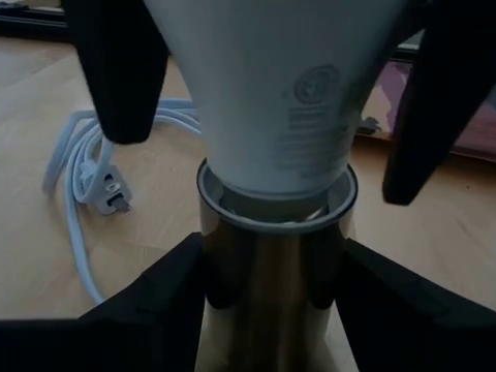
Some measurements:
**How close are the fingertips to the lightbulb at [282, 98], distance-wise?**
About 6.6 cm.

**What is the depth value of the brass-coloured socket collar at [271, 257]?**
About 7.2 cm.

